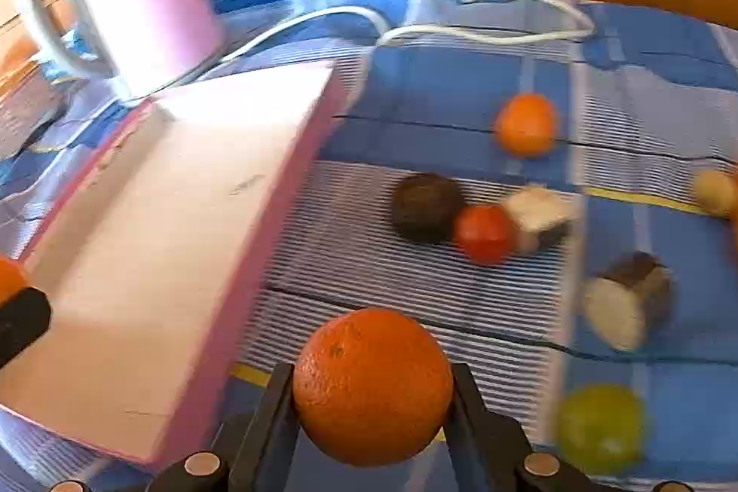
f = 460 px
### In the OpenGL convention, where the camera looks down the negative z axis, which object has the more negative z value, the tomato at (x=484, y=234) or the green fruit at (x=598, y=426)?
The tomato

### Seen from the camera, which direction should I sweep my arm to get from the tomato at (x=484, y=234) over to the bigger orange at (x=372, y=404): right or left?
Left

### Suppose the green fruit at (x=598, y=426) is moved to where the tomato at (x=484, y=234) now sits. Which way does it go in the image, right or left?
Left

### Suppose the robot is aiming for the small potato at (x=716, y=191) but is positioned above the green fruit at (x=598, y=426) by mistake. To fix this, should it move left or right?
Right

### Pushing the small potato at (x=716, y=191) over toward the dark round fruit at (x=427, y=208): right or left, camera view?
Left

